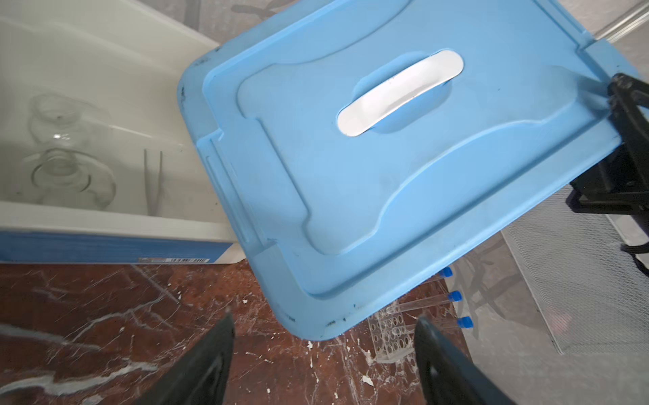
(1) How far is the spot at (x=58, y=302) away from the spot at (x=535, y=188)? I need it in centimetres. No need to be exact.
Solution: 44 cm
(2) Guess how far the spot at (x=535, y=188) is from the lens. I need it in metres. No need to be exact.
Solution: 0.15 m
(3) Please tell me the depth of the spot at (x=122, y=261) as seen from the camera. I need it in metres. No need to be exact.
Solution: 0.26 m
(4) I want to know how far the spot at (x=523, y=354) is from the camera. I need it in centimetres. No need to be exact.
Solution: 60 cm
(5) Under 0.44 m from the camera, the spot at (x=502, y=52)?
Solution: yes
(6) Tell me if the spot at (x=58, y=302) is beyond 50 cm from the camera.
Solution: no
